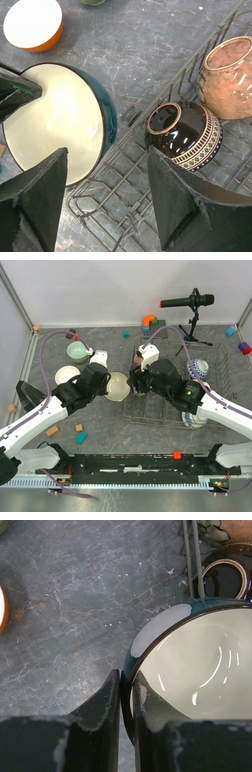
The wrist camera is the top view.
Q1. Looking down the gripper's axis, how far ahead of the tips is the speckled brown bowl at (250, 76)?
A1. Roughly 0.139 m.

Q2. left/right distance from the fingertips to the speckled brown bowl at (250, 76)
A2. Approximately 0.173 m to the right.

